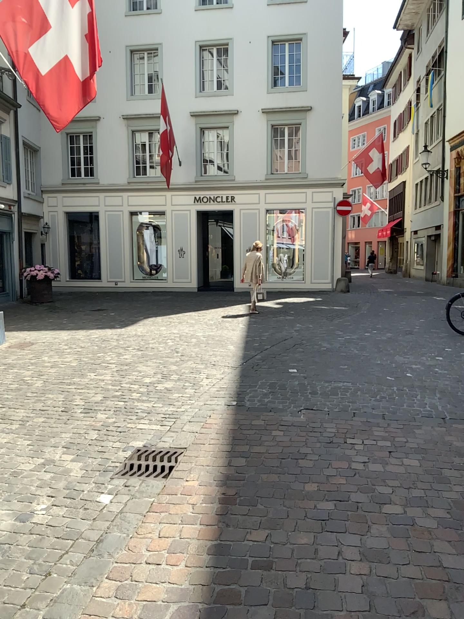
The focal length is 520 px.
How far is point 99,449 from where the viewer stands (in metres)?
3.79

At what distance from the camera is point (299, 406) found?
4.75 metres

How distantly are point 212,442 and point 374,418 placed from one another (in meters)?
1.44

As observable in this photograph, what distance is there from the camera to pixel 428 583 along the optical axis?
7.26ft

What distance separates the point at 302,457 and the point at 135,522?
4.17ft

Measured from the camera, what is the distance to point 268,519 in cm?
274

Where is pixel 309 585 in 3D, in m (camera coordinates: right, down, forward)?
(0.33, 1.18, 2.20)

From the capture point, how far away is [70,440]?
3971mm

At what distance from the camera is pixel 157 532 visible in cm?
267

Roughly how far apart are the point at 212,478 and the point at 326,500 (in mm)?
739

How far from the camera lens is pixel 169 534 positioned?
2639mm

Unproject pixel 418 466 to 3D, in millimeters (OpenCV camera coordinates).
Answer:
(1202, 1032, 3359)

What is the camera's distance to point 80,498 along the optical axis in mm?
3049

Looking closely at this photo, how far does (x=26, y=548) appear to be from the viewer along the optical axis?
2531 millimetres

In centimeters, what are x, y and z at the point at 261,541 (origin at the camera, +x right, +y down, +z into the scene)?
(14, 115, 253)
